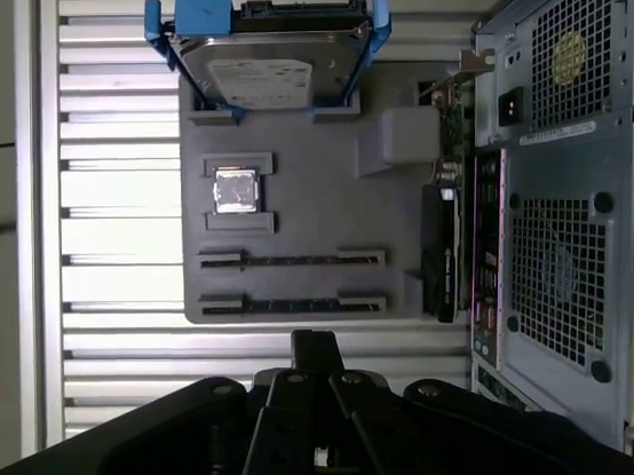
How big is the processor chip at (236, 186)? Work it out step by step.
Real size ≈ 3.5 cm
Opposite edges: (236, 168), (236, 213)
Size in the image = 213 - 168 = 45 px
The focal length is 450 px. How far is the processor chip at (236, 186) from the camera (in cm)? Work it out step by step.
Distance = focal length · real size / size in the image = 450 · 3.5 / 45 = 35.0 cm
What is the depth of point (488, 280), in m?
0.33
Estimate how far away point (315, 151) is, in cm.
36.2
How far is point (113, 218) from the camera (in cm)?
37.1
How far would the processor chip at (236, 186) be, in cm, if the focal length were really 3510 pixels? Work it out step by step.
Distance = focal length · real size / size in the image = 3510 · 3.5 / 45 = 273.0 cm
